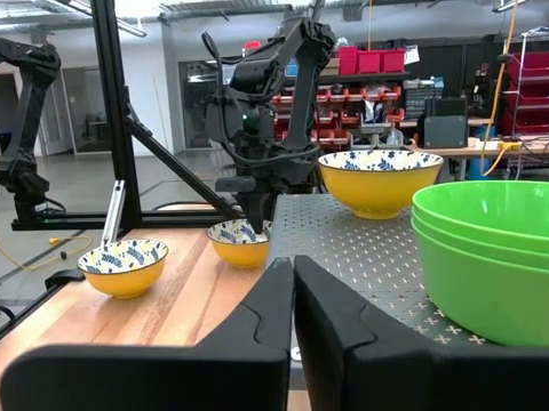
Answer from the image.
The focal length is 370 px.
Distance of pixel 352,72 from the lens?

Approx. 2.41 m.

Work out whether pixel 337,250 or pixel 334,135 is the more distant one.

Pixel 334,135.

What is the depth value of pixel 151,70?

Approx. 4.73 m.

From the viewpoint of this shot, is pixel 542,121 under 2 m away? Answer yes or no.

No.

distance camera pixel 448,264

Approx. 0.18 m.

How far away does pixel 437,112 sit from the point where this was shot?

Approx. 2.47 m.

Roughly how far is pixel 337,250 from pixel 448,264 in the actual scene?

Approx. 0.13 m.

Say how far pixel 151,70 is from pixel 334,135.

Approx. 3.23 m.

